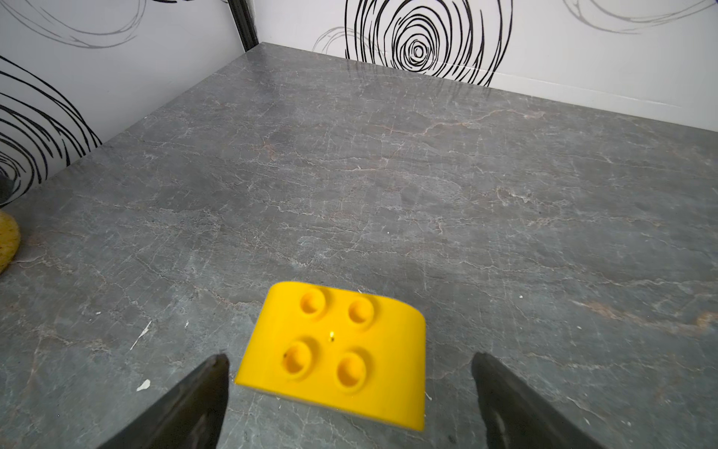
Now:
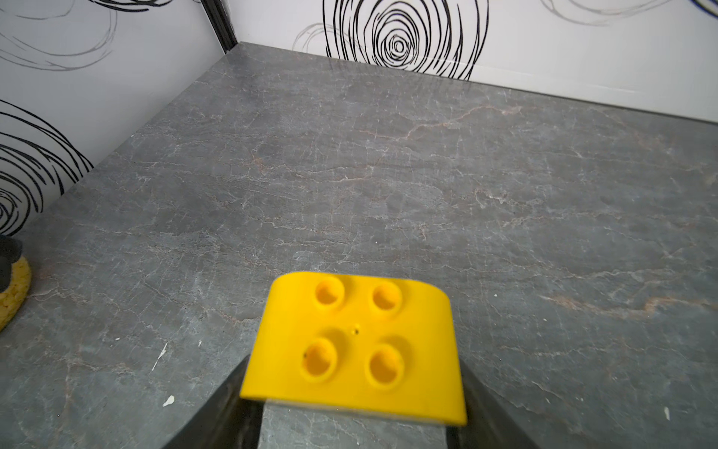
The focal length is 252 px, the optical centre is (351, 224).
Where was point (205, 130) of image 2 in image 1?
[218, 116]
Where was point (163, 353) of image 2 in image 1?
[145, 331]
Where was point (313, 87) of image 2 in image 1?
[330, 84]
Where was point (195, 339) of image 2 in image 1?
[181, 320]
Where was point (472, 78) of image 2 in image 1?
[492, 84]
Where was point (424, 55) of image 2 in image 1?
[443, 60]
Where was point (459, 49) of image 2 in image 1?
[479, 56]
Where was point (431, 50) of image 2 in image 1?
[451, 56]
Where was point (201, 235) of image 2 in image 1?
[202, 213]
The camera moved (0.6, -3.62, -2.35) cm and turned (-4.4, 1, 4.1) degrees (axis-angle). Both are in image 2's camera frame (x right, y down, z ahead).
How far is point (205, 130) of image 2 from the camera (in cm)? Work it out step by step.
Match in image 1: (218, 116)
Lens distortion: small, but non-square pixels can throw off triangulation
Depth ≈ 44.3 cm
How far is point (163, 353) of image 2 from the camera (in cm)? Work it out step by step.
Match in image 1: (145, 331)
Lens distortion: small, but non-square pixels can throw off triangulation
Depth ≈ 26.5 cm
